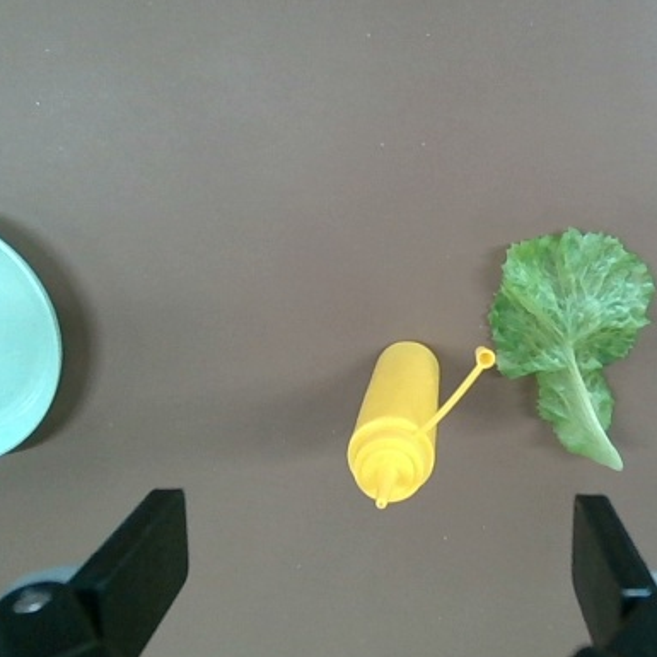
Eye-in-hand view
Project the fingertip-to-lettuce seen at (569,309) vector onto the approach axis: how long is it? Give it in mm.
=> around 297 millimeters
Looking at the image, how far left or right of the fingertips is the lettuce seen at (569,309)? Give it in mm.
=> right 111 millimeters
